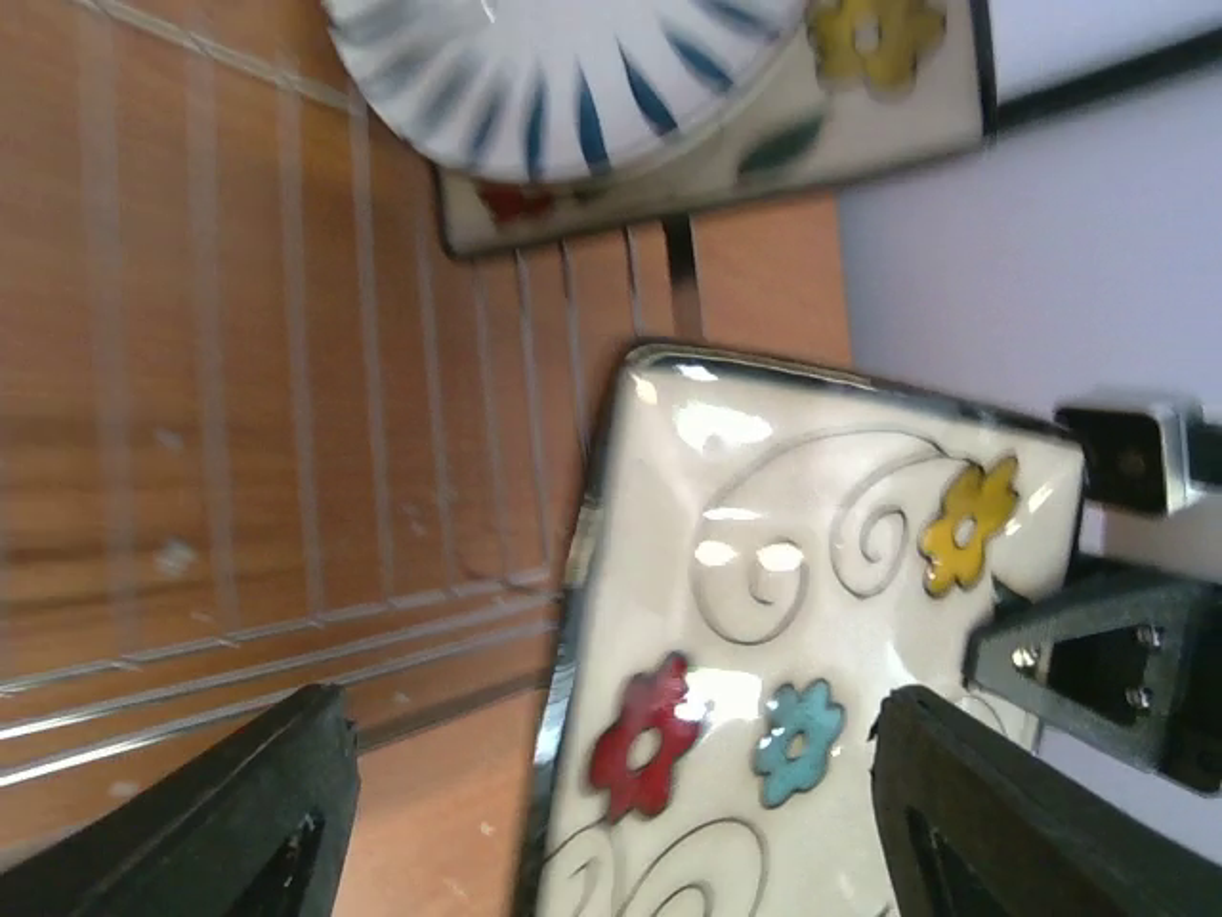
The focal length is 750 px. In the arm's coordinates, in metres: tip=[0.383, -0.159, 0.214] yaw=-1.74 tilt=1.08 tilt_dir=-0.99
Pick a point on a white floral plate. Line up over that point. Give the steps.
White floral plate: pixel (510, 90)
Where the gripper would land: (56, 671)
Offset right in the image ≈ 0.091 m
Offset up in the image ≈ 0.208 m
Image right, in the arm's axes = (cos(yaw), sin(yaw)) = (cos(-1.74), sin(-1.74)) = (-0.168, -0.986)
Image up, in the arm's axes = (-sin(yaw), cos(yaw)) = (0.986, -0.168)
Move = offset right · image right + offset up · image up = 0.091 · (-0.168, -0.986) + 0.208 · (0.986, -0.168) = (0.190, -0.125) m
Goal = tip + move = (0.383, -0.159) + (0.190, -0.125) = (0.573, -0.284) m
Length of the move = √(0.190² + (-0.125)²) = 0.227 m
Lined up before the move (within 0.02 m)? 0.227 ≥ 0.02, so no
